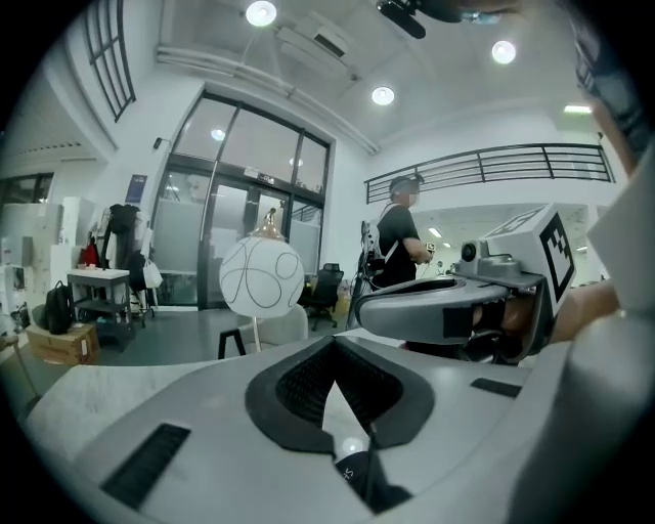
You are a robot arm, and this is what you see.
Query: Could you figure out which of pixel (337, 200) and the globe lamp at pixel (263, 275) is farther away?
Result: Pixel (337, 200).
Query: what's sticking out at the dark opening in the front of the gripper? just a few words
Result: a pale pointed piece with a black base
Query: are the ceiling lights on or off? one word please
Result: on
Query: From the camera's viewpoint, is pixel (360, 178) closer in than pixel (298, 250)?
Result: No.
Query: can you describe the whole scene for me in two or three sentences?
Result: it's a fisheye view of a bright, high-ceilinged room with tall dark-framed windows and doors and a railing along an upper level. a white ball-shaped object with curvy line patterns stands near the middle, and a person in a dark shirt and cap is standing behind to the right. grey gripper hardware fills the foreground, with another grey device carrying a black and white marker on the right, and a small table, bags and a cardboard box off to the left.
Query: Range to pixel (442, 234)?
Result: 13.7 feet.
